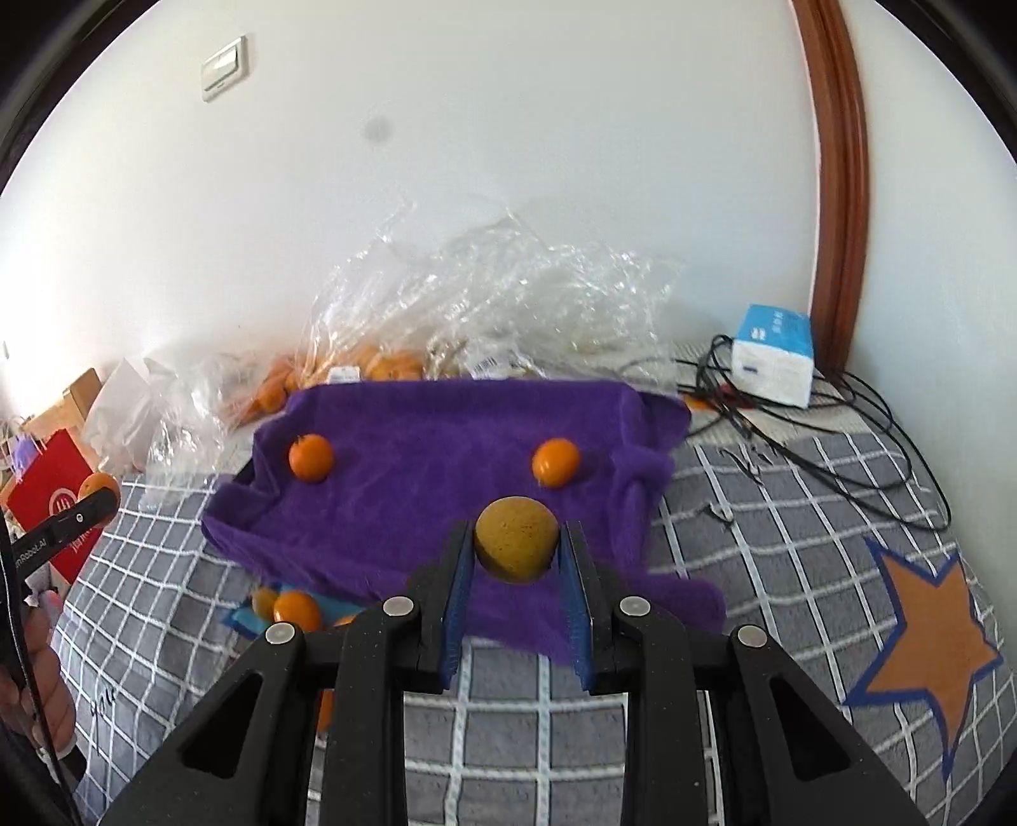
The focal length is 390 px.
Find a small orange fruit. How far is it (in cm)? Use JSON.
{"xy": [556, 460], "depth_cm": 26.9}
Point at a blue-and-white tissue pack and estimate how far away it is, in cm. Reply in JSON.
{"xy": [771, 354], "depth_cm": 31.4}
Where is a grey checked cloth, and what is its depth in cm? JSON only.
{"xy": [513, 746], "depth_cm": 14.5}
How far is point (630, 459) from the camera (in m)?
0.238
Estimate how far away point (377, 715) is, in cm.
4.6
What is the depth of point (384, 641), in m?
0.064
